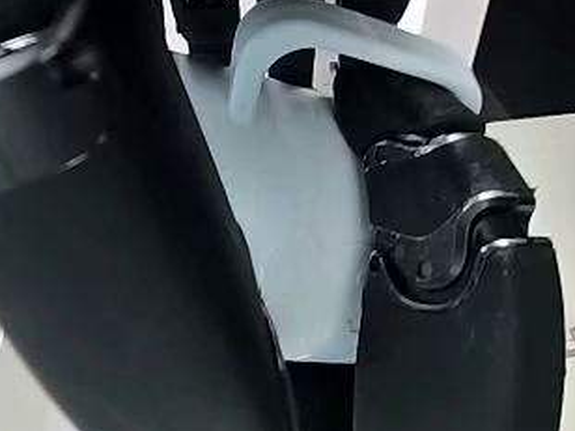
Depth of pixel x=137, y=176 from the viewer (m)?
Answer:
Roughly 0.059m.
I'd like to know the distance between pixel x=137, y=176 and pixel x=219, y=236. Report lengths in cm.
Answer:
My estimate is 1.5cm.
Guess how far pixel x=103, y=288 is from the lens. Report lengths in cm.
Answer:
6.3cm from the camera.
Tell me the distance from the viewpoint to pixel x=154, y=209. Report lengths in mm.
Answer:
About 62mm.
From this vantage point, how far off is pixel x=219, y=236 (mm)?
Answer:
Roughly 71mm.
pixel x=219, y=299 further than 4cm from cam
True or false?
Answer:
true
